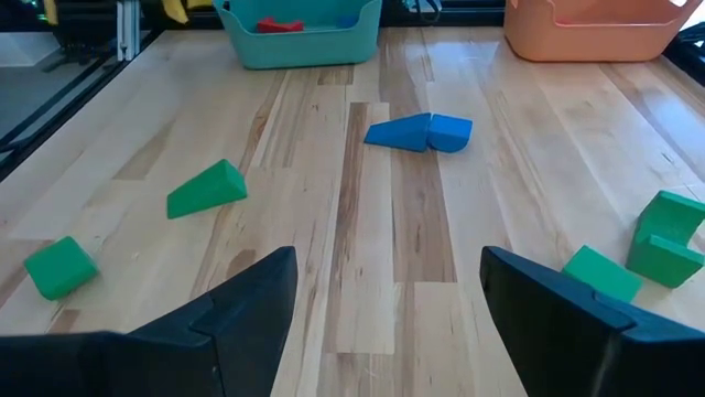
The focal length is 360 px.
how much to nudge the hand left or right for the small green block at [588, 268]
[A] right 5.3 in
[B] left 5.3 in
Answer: [A]
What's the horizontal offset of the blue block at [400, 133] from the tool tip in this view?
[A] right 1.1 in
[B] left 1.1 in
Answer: [A]
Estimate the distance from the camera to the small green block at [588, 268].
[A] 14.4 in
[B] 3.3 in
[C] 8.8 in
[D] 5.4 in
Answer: [C]
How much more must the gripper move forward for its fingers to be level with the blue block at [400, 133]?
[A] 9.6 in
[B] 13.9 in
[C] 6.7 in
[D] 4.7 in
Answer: [A]
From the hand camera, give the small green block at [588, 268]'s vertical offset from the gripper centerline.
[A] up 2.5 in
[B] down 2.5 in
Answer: [B]
